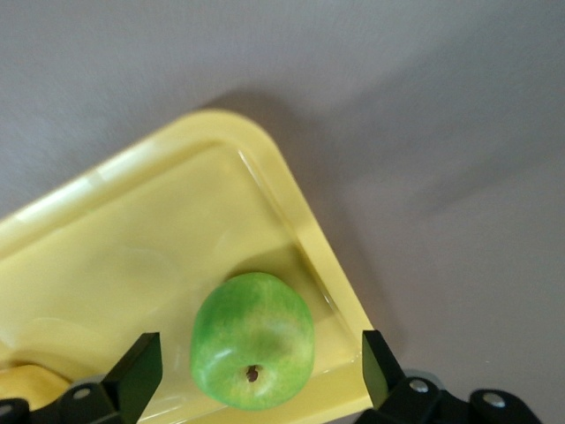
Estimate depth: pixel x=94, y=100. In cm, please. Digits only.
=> 19.4
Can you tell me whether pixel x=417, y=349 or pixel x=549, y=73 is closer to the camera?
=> pixel x=549, y=73
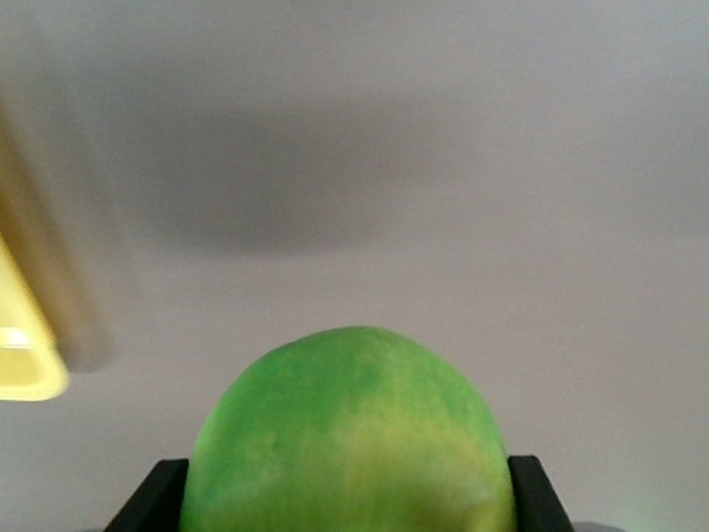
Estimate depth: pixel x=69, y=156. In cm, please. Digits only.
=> 34.6
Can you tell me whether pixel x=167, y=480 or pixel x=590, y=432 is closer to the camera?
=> pixel x=167, y=480
